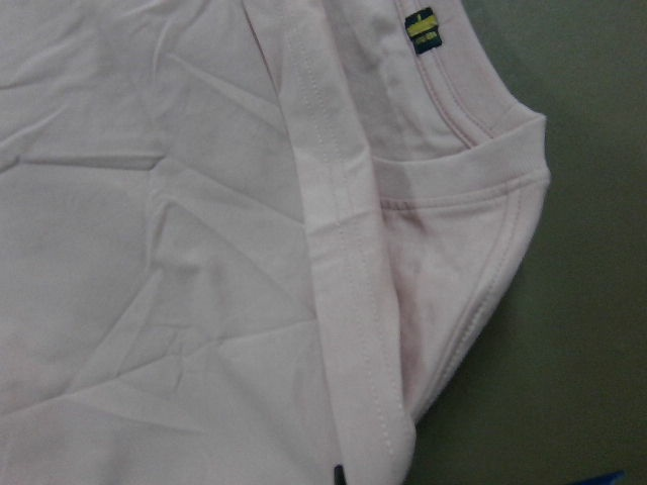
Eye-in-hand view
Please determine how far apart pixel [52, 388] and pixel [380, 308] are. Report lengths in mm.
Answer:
176 mm
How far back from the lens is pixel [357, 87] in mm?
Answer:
205 mm
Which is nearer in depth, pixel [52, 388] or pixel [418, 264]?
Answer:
pixel [418, 264]
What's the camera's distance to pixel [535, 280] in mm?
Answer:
200 mm
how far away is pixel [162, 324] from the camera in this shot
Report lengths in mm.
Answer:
225 mm
